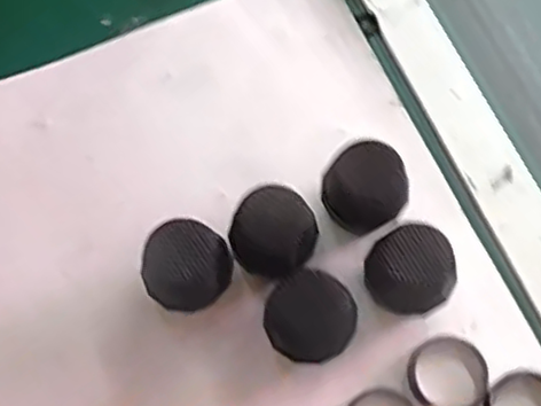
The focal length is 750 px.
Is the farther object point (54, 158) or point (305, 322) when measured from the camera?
point (54, 158)

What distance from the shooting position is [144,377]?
1.430ft

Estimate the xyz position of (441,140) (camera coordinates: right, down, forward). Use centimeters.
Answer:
(10.6, -3.9, 46.5)

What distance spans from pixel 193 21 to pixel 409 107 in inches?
6.16

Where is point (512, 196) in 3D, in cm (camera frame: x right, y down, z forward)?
(14.6, -0.4, 45.1)

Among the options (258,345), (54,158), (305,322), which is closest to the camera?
(305,322)

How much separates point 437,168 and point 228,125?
0.132 m

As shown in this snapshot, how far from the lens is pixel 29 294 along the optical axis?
447mm

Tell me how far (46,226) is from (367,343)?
20.6cm

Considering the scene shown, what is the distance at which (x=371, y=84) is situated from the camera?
0.476 meters

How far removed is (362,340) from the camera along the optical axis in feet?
1.394

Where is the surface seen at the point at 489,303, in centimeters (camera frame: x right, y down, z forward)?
(12.5, 5.7, 42.8)

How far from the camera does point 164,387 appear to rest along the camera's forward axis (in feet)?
1.426

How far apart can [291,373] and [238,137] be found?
0.483ft

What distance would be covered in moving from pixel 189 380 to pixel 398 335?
0.122m

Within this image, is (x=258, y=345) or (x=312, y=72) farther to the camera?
(x=312, y=72)

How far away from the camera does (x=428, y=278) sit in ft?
1.300

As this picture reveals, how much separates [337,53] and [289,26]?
0.126 feet

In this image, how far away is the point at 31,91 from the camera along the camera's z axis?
1.627ft

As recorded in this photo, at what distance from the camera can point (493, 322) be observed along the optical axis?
1.384 feet

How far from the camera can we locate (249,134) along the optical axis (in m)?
0.469

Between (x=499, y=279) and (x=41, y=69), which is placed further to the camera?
(x=41, y=69)

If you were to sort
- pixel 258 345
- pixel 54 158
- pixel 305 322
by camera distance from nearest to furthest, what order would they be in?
pixel 305 322, pixel 258 345, pixel 54 158
